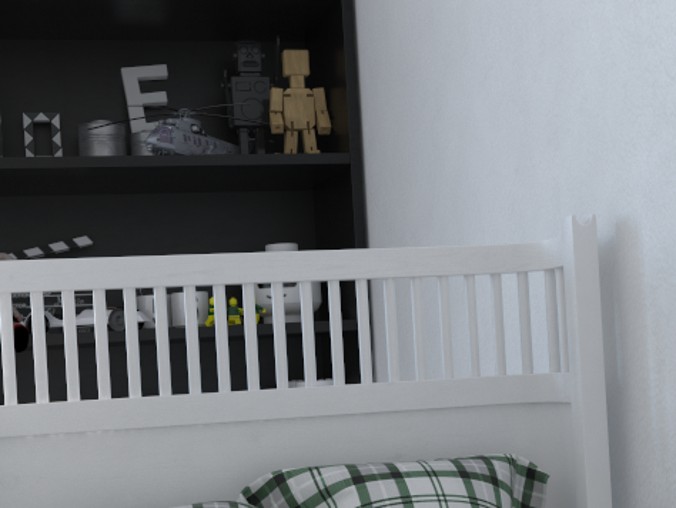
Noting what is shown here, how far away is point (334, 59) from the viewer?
2.40 meters

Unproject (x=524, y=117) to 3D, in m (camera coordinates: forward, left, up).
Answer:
(1.55, -0.23, 0.17)

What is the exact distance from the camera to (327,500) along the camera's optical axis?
4.01 ft

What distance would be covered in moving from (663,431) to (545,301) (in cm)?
32

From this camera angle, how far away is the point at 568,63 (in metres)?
1.42

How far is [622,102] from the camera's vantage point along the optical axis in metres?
1.29

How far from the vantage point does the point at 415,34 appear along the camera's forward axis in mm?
1984

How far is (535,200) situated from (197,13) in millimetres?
1087

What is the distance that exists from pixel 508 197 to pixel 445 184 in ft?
0.84

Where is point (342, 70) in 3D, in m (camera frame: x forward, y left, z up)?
(2.34, -0.01, 0.33)

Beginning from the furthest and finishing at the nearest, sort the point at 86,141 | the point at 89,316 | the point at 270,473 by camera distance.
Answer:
1. the point at 86,141
2. the point at 89,316
3. the point at 270,473

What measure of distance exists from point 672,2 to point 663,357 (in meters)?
0.33

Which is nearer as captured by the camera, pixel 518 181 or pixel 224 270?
pixel 224 270

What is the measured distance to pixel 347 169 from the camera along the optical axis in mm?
2335

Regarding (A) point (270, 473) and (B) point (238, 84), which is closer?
(A) point (270, 473)

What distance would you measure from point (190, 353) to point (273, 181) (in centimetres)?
119

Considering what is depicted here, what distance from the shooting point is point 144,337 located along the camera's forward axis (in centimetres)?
219

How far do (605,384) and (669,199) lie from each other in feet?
0.79

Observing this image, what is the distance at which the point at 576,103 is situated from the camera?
140 centimetres

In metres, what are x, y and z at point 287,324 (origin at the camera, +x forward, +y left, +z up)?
(2.25, 0.09, -0.13)

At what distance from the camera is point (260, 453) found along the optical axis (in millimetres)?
1324

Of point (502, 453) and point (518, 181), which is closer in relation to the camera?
point (502, 453)

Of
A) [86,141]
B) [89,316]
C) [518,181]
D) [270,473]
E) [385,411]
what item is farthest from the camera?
[86,141]
